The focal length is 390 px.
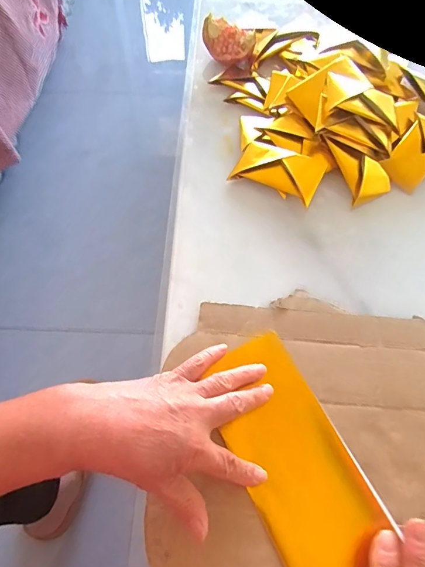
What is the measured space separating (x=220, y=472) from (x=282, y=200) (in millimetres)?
312

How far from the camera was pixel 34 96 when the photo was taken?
108.0 cm

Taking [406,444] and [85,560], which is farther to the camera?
[85,560]

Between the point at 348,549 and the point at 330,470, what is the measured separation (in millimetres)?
58

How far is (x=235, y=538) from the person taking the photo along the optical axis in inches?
11.70

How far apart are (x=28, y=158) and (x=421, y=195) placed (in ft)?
3.207

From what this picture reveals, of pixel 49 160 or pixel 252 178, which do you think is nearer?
pixel 252 178

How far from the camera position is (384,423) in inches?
13.77

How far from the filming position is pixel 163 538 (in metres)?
0.301

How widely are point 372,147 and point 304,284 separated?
210 mm

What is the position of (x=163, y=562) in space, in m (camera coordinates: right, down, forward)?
(-0.038, 0.214, 0.295)

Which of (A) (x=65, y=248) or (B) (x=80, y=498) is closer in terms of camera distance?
(B) (x=80, y=498)

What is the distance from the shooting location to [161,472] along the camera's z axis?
27.2cm

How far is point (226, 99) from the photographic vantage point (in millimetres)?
551

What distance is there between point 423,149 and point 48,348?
30.49 inches

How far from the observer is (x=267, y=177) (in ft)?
1.560

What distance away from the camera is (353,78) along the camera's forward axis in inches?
19.57

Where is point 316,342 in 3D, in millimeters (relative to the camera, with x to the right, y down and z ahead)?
(103, 58, 381)

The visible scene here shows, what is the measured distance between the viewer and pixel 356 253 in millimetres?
436

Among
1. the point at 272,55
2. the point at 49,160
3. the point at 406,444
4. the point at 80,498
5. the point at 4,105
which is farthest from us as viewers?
the point at 49,160

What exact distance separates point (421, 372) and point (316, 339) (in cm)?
10.1

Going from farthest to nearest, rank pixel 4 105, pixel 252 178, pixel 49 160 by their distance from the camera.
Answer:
pixel 49 160 → pixel 4 105 → pixel 252 178

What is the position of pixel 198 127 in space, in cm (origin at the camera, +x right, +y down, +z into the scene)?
(-1.9, -21.2, 52.3)
